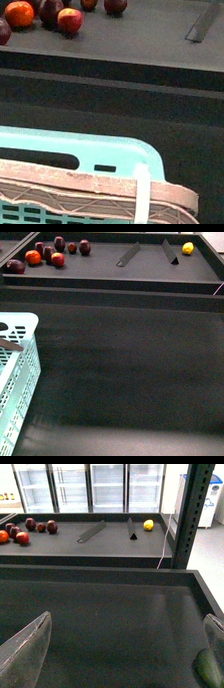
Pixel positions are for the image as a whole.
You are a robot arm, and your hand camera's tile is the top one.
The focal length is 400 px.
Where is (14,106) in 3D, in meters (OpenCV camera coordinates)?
(-0.205, -0.012, 0.829)

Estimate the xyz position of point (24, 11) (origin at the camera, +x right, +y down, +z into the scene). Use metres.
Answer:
(-0.260, -0.299, 1.171)

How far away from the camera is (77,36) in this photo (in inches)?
46.91

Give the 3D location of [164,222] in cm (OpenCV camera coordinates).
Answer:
(3.8, 8.1, 30.4)

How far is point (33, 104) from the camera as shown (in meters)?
0.837

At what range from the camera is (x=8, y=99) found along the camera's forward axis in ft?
2.732

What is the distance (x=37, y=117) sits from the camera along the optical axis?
802mm

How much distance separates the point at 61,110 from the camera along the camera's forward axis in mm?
835

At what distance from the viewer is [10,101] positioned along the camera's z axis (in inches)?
32.89

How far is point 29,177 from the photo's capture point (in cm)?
29.0

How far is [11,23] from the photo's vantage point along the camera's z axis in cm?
117.9

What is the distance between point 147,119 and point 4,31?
474mm

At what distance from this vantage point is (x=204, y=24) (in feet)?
4.347
